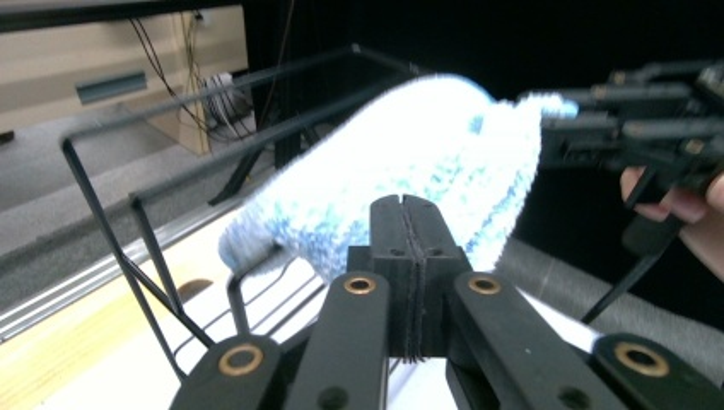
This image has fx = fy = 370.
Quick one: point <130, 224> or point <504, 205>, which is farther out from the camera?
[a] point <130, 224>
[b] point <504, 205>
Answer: [a] point <130, 224>
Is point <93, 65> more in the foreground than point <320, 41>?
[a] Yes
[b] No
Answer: [a] Yes
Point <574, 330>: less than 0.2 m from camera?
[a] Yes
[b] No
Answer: [b] No
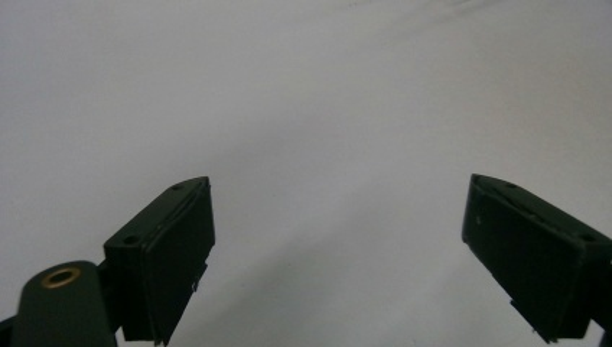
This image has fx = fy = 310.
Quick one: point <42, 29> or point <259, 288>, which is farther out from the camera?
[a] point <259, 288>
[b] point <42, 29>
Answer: [b] point <42, 29>
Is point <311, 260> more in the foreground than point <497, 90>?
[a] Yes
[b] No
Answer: [a] Yes
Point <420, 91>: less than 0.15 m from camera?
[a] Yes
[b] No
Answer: [b] No
